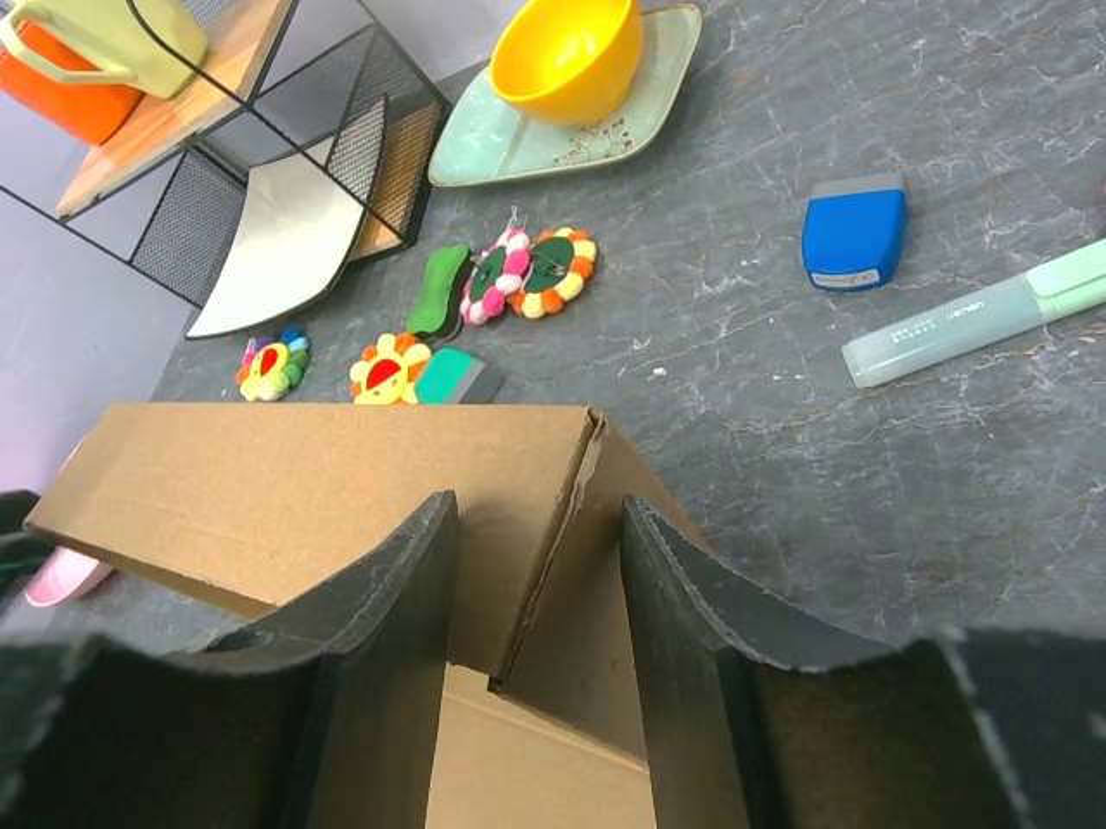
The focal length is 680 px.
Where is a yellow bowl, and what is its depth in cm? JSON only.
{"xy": [565, 56], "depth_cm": 47.6}
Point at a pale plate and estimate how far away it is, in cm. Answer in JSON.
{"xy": [489, 145], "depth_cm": 53.2}
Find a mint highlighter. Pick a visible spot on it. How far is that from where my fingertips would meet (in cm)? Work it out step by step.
Where the fingertips would meet: pixel (541, 511), depth ≈ 14.9 cm
Mint highlighter: pixel (1065, 285), depth ≈ 25.6 cm
Ahead = object depth - fingertip depth = 25.6 - 14.9 = 10.7 cm
Right of the fingertips ≈ 19.9 cm
Down from the fingertips ≈ -7.1 cm
Distance = √(ahead² + right² + down²) = √(10.7² + 19.9² + (-7.1)²) = 23.7 cm
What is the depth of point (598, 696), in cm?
15.1
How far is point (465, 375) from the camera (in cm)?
41.7
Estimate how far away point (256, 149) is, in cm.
74.5
